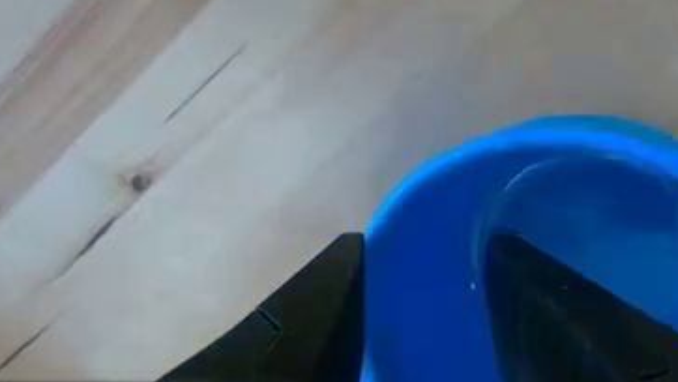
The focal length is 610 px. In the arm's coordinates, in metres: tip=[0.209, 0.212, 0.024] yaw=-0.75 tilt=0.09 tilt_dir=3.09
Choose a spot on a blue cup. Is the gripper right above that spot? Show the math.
Blue cup: at (645, 208)
Spot straight below the gripper: (431, 176)
Offset right in the picture ≈ 0.049 m
Offset up in the picture ≈ -0.005 m
Picture right, in the arm's axes = (cos(yaw), sin(yaw)) = (cos(-0.75), sin(-0.75)) = (0.732, -0.682)
Picture up, in the arm's axes = (-sin(yaw), cos(yaw)) = (0.682, 0.732)
Move = offset right × picture right + offset up × picture up = 0.049 × (0.732, -0.682) + (-0.005) × (0.682, 0.732) = (0.032, -0.037) m
Target = tip + move = (0.209, 0.212) + (0.032, -0.037) = (0.241, 0.175) m
Distance to move = √(0.032² + (-0.037)²) = 0.049 m
Lined up (within 0.02 m)? 0.049 ≥ 0.02, so no
